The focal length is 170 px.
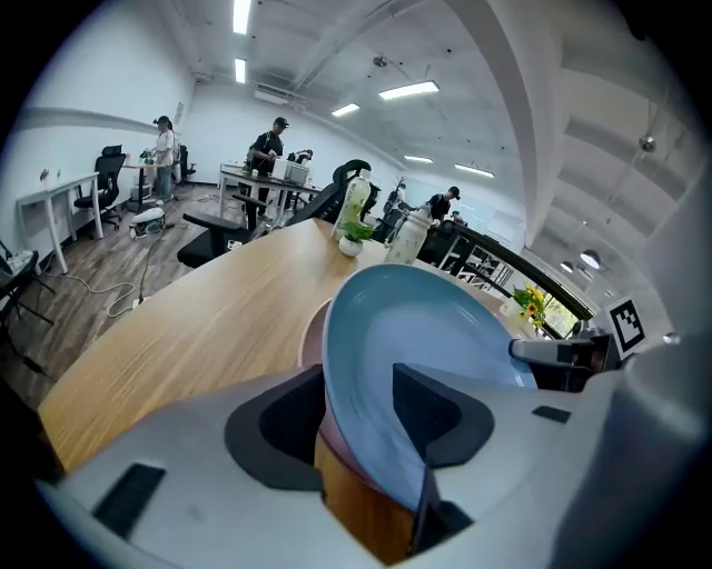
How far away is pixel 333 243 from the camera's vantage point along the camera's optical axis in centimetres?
45.6

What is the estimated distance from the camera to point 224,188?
1545 millimetres

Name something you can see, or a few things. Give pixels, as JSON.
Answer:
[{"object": "pink plate", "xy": [309, 340]}]

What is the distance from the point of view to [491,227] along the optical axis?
4252 millimetres

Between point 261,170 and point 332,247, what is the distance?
246.4 centimetres

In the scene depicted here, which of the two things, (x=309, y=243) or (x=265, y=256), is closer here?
(x=265, y=256)

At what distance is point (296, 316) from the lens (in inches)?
7.71

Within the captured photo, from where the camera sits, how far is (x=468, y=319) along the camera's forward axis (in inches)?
6.87

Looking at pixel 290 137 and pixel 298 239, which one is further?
pixel 290 137

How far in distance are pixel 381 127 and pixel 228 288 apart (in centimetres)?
669.7

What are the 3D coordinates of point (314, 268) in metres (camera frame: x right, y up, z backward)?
(-0.084, 0.027, -0.306)

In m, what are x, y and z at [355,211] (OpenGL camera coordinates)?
(-0.010, 0.195, -0.437)

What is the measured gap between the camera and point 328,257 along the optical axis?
370 millimetres

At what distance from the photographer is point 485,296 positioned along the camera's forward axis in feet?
2.16

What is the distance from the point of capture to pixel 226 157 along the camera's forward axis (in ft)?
9.52

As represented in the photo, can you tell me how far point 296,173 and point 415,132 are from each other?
15.521 feet

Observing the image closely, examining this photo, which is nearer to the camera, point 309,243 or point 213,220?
point 309,243

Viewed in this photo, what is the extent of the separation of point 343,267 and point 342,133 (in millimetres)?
5975
